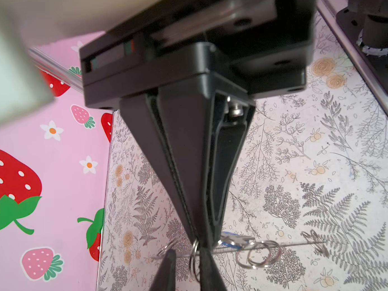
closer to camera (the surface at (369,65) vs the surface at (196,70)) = surface at (196,70)
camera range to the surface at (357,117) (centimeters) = 32.2
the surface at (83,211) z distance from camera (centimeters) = 58.2
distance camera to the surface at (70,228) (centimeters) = 53.5
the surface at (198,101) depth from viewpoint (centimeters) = 6.4
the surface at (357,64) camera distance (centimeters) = 34.6
